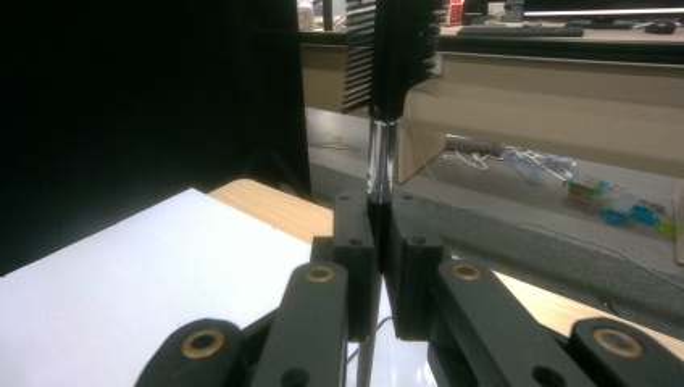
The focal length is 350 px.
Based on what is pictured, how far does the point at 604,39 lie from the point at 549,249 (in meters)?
0.920

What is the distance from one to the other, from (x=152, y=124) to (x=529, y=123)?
53.10 inches

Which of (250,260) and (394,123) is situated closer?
(394,123)

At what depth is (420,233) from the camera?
0.080 m

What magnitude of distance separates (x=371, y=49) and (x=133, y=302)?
0.392 metres

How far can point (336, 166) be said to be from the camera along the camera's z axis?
7.000ft

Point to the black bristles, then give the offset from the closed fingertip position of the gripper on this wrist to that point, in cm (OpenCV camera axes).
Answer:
(400, 49), offset (0.4, -3.7, -3.8)

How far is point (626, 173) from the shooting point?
1789mm

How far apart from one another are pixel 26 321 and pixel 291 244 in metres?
0.274

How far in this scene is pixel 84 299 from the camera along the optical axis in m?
0.371

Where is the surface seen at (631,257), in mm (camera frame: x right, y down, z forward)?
(1111, 244, 1334)

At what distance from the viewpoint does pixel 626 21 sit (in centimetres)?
141.9

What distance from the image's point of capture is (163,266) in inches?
16.17

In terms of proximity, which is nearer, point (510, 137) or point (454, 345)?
point (454, 345)

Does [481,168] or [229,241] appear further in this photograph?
[481,168]

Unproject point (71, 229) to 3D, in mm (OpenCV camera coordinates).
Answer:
(-668, 90, 861)

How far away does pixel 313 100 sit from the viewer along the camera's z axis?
200.2 centimetres

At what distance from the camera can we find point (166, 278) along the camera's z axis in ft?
1.288
